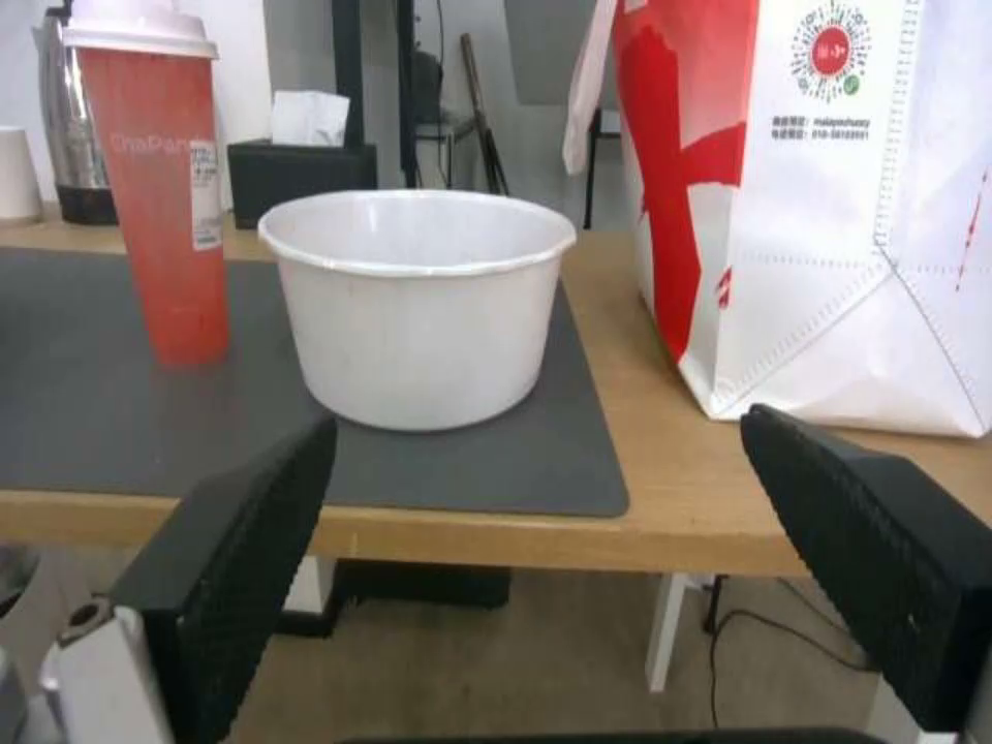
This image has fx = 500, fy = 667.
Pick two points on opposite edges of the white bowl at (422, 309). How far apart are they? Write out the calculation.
True span ≈ 18.1 cm
Edges: (287, 309), (552, 309)
Span in pixels = 552 - 287 = 265 px
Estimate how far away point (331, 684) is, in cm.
116.5
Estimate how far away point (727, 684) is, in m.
1.199
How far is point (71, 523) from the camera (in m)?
0.277
